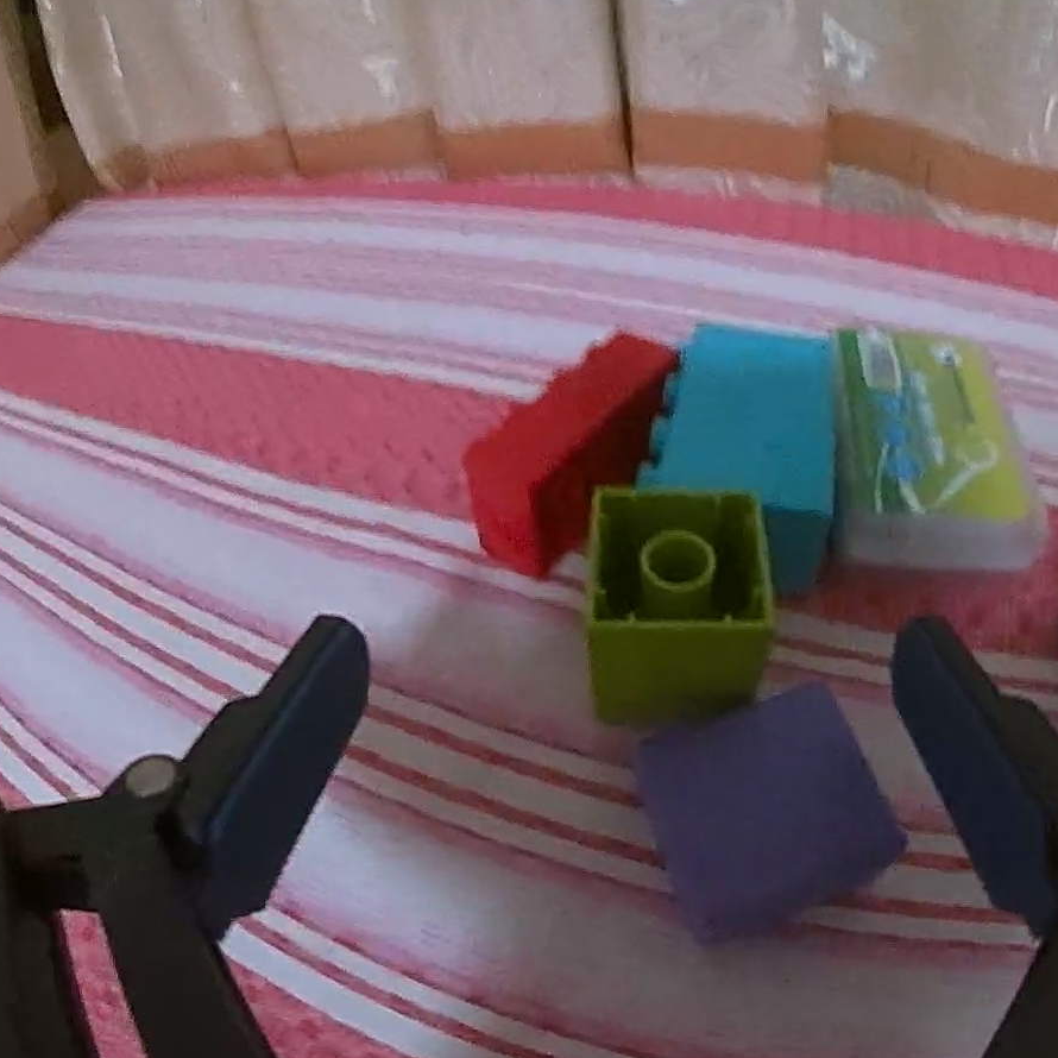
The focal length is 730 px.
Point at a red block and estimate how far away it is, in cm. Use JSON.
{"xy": [573, 466], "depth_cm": 16.1}
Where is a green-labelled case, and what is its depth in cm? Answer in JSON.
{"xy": [936, 466], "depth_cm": 16.3}
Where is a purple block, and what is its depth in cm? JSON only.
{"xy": [769, 805], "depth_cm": 11.2}
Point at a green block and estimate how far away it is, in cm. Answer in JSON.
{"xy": [680, 609], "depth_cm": 12.5}
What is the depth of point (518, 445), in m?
0.160
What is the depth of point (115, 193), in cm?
38.8
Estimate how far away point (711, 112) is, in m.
0.297
